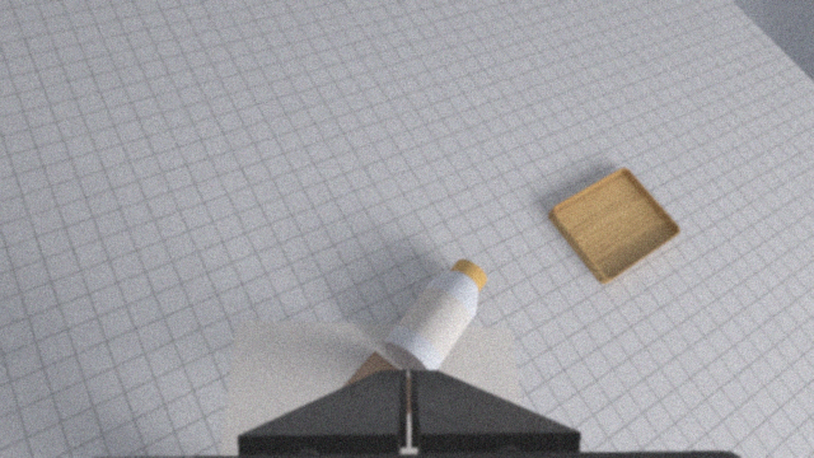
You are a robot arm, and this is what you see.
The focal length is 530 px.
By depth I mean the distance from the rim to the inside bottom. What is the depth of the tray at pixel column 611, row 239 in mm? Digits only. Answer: 10
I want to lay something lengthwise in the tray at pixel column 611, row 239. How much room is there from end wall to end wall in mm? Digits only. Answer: 108
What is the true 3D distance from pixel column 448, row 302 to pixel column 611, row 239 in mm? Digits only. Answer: 205
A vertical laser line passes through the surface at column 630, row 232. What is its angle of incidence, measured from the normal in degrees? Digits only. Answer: 0
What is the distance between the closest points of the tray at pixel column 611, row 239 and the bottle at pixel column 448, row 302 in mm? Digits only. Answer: 109
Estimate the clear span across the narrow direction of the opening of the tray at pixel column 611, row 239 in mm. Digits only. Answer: 84
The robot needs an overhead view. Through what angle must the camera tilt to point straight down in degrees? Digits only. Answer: 29
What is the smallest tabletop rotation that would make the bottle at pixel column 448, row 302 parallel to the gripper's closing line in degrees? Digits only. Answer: 54
